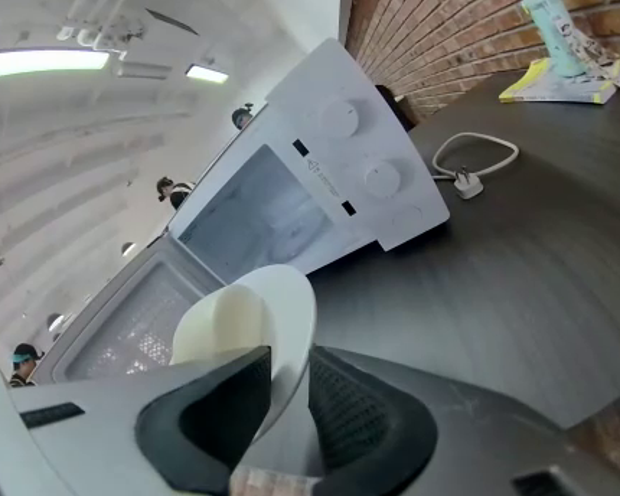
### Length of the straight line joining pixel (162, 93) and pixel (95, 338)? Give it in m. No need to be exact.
~4.5 m.

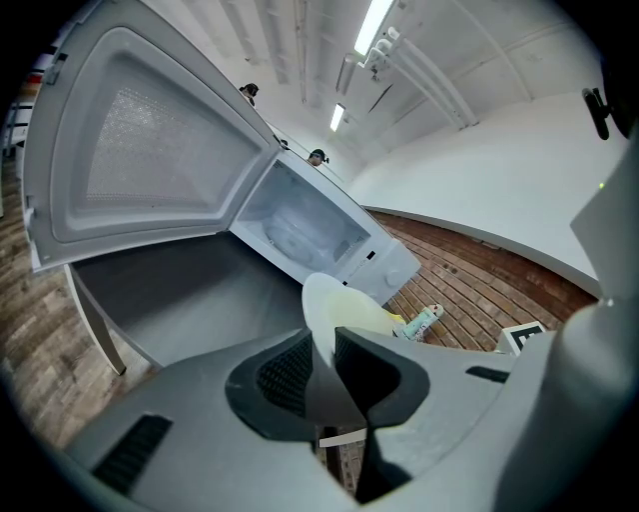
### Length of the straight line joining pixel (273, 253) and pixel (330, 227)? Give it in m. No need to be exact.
~0.3 m.

